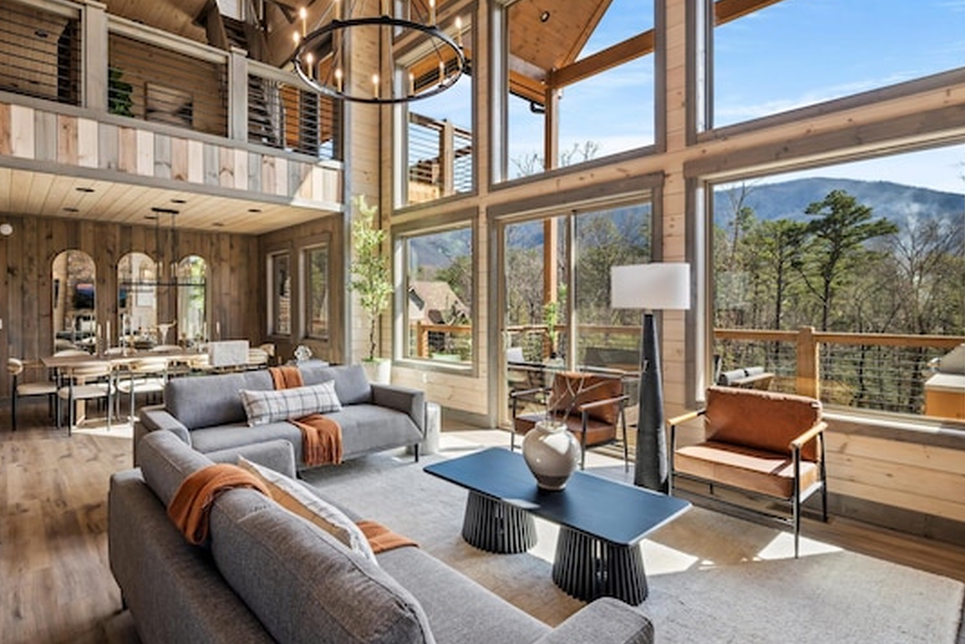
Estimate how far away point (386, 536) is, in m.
1.902
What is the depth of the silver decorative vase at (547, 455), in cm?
257.0
